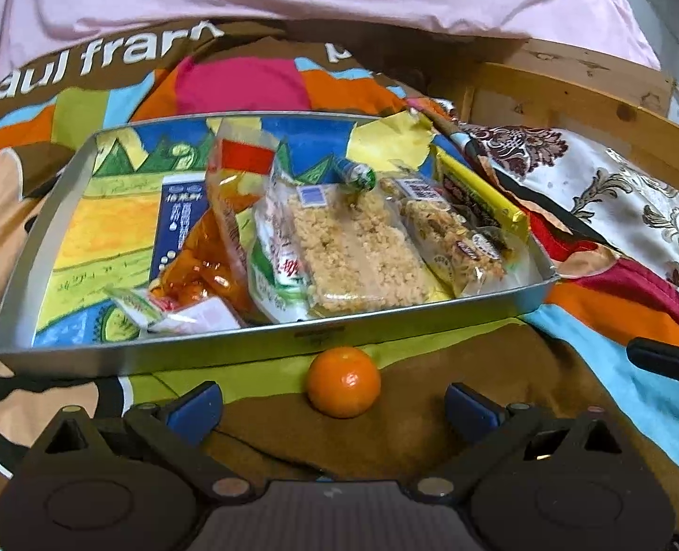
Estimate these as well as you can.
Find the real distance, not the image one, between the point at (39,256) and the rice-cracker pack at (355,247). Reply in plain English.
Looks like 0.216 m.

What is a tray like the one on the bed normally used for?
Holding or carrying items.

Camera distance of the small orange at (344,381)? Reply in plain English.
Roughly 0.143 m.

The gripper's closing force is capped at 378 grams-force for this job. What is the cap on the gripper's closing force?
The closing force is capped at 378 grams-force.

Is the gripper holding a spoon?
No, it isn't.

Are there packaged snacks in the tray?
Yes, several.

